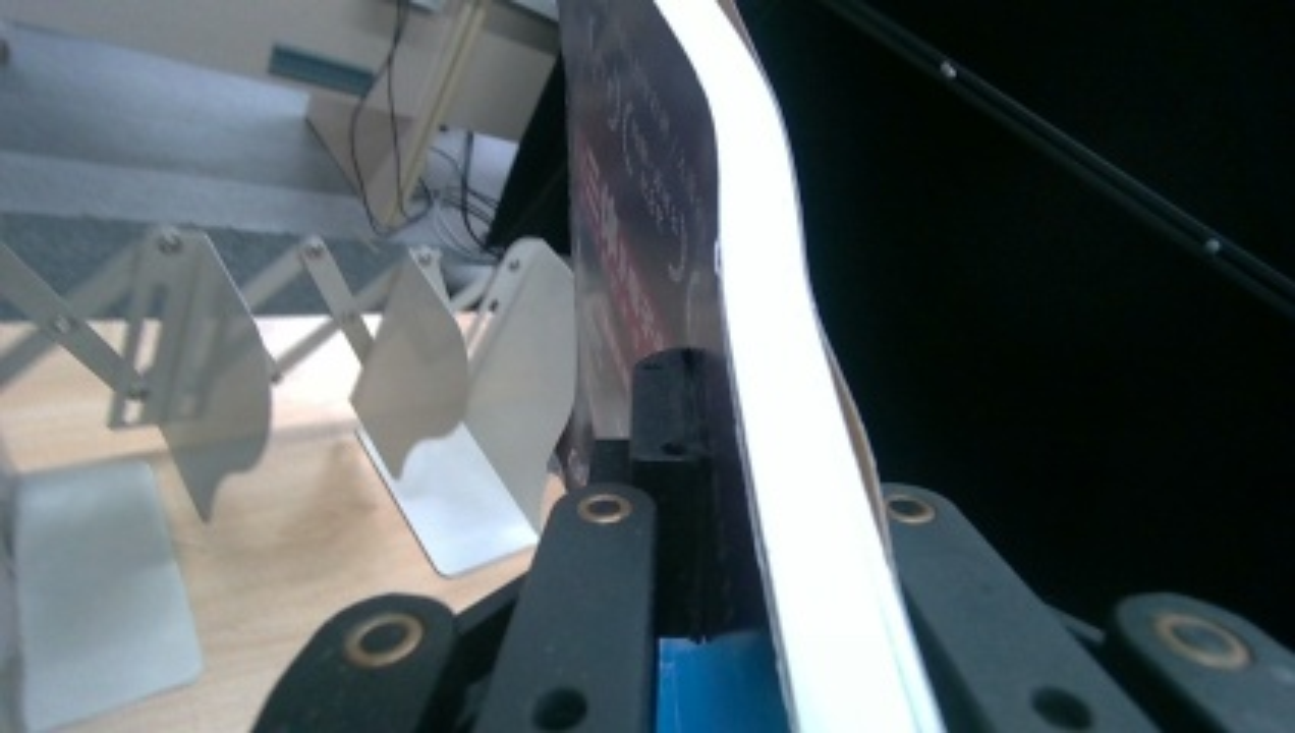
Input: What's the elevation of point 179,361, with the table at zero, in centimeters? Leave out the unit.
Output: 7.8
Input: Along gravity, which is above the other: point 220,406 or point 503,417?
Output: point 220,406
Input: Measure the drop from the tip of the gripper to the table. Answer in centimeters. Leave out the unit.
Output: 31.1
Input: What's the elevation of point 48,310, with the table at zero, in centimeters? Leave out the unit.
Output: 10.5
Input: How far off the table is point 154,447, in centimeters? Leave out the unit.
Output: 0.0
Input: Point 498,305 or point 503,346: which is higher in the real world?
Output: point 498,305
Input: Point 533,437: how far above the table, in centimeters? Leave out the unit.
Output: 5.6
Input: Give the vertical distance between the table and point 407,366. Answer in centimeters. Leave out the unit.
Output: 9.3
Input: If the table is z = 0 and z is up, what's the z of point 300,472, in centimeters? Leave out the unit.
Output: 0.0
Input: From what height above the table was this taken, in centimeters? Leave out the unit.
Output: 36.5
